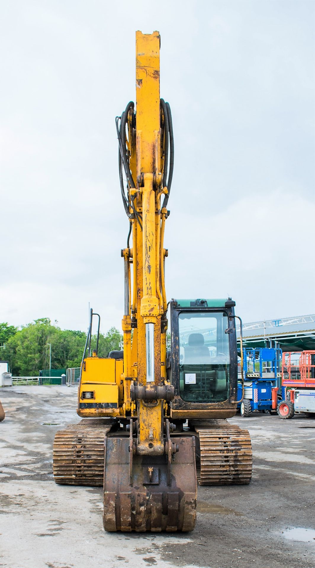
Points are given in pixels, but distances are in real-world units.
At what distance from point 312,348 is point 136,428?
1319 inches

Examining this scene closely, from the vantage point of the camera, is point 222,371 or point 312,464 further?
point 312,464

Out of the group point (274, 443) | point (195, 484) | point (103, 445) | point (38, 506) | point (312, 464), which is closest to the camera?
point (195, 484)

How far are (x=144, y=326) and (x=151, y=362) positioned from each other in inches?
18.6

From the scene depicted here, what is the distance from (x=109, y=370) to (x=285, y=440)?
21.7 ft

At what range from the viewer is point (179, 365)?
336 inches

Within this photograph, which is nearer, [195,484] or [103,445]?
[195,484]

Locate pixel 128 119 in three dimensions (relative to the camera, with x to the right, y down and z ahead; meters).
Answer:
(-0.40, -2.29, 7.67)

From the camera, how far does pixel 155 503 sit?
5.43 metres

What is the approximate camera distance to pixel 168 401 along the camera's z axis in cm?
713

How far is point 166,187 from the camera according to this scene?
6676 millimetres

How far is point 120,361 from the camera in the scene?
369 inches

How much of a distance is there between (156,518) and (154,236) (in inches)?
112

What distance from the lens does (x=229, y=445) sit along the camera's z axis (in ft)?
26.6

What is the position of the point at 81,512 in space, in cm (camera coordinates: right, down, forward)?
(-91, 275, 662)

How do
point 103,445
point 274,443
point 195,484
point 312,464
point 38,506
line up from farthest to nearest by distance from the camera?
point 274,443 → point 312,464 → point 103,445 → point 38,506 → point 195,484

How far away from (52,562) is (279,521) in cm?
277

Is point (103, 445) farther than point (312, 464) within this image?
No

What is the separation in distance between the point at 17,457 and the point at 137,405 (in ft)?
20.3

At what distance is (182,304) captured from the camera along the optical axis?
872 cm

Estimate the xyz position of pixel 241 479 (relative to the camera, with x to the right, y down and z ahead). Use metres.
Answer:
(1.23, 2.87, 8.09)

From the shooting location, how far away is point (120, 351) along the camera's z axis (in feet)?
37.9

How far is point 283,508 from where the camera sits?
693 cm
